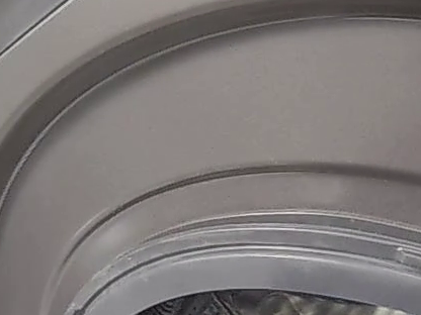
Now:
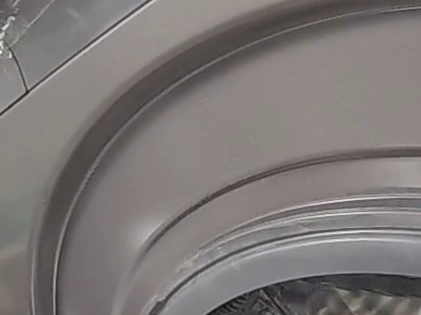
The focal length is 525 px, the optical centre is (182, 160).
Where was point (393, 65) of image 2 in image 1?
[287, 79]
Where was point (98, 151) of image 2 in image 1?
[17, 159]
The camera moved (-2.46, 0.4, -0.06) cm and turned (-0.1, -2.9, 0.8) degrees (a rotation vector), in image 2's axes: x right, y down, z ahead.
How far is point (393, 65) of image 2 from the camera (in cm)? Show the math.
Same point in image 1: (287, 79)
Lens distortion: too large to triangulate
Estimated depth ~ 14.6 cm
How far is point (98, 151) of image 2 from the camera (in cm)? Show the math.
Same point in image 1: (17, 159)
Lens distortion: too large to triangulate
Estimated depth ~ 23.1 cm
